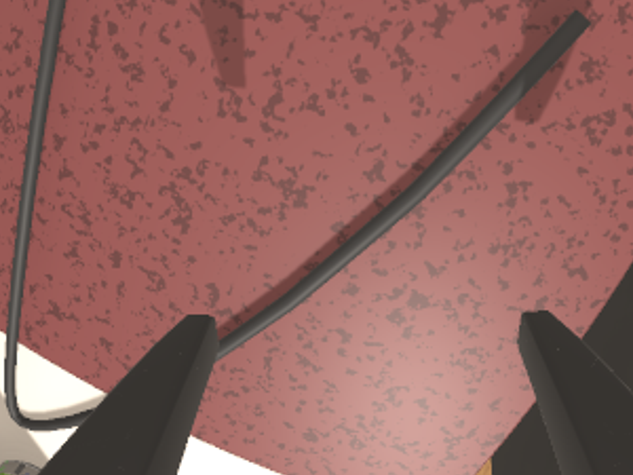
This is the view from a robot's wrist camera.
How much distance separates the camera from point (401, 338)? Tell me briefly.
Maybe 21.8cm.
I'd like the distance from the camera to point (325, 55). Tell me briefly.
Approximately 17.5cm.
how about point (338, 288), is it farther than 50cm from the camera
No
How far away does point (408, 442) sit from the point where this was shot? Tell me briefly.
I'd estimate 24.2cm.
How far is point (321, 252) from where the picture was taken? Tell me briefly.
That's 20.7cm.
Point (568, 250) — depth? Tell me briefly.
Roughly 18.9cm from the viewpoint.
How far into the scene is point (180, 300), counting from the camera? Tell me briefly.
22.9cm.
